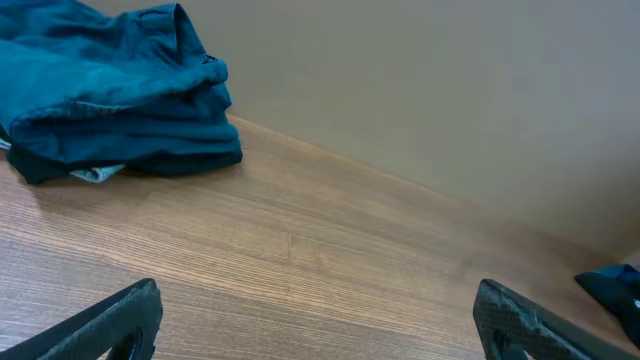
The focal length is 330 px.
Operator: Is the cloth near (116, 99) located on the left relative to the gripper in this image?
Robot: Yes.
Operator: From the fingertips, how far forward (along the gripper axis) is the cloth near (116, 99)? Roughly is fine.
Robot: 21cm.
Operator: In the wrist camera, up or down from the end effector centerline, how far is the cloth near (116, 99)? Roughly is fine.
Robot: Up 1cm.
